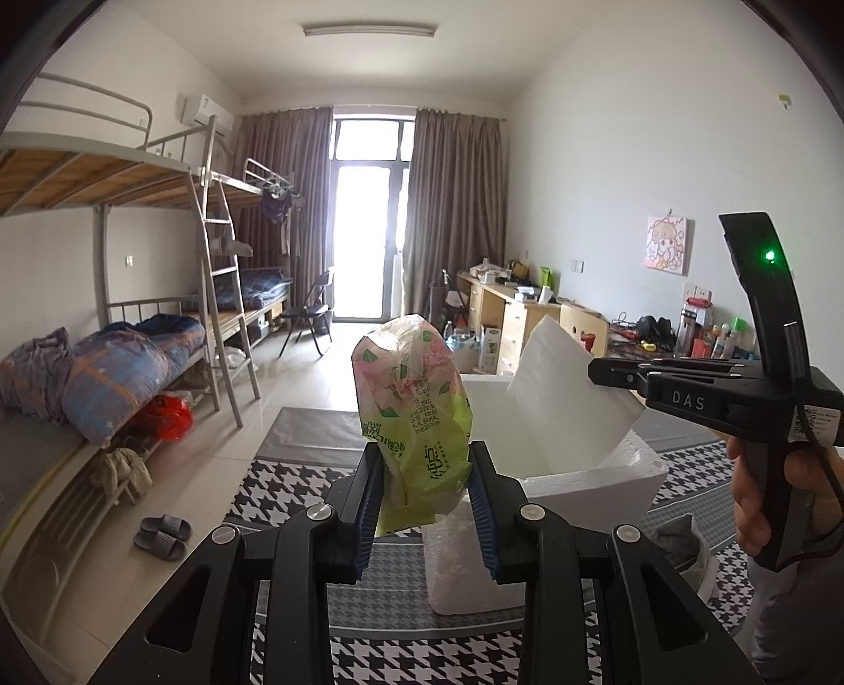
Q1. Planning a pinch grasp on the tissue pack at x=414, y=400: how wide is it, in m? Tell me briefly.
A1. The tissue pack at x=414, y=400 measures 0.040 m across.

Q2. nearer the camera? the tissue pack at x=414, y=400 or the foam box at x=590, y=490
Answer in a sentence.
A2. Between the tissue pack at x=414, y=400 and the foam box at x=590, y=490, the one more in the foreground is the tissue pack.

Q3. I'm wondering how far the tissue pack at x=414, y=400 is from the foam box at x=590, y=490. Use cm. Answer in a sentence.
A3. The direct distance between the foam box at x=590, y=490 and the tissue pack at x=414, y=400 works out to 14.2 cm.

